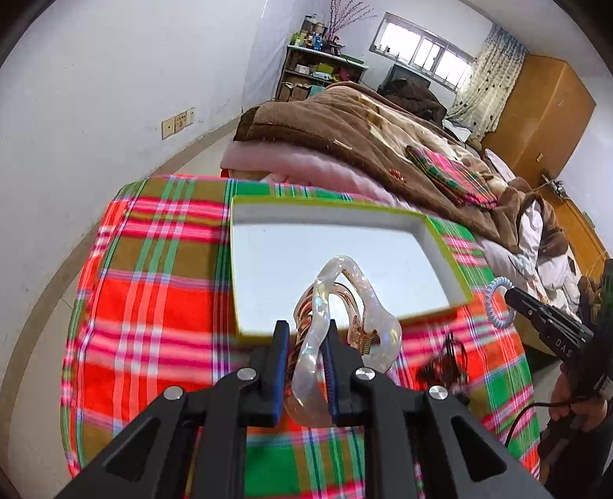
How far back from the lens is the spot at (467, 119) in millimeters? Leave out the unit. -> 1901
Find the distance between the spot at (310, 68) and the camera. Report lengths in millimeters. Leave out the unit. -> 1821
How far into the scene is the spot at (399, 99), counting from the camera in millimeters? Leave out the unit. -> 1785
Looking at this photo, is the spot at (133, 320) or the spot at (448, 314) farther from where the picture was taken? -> spot at (448, 314)
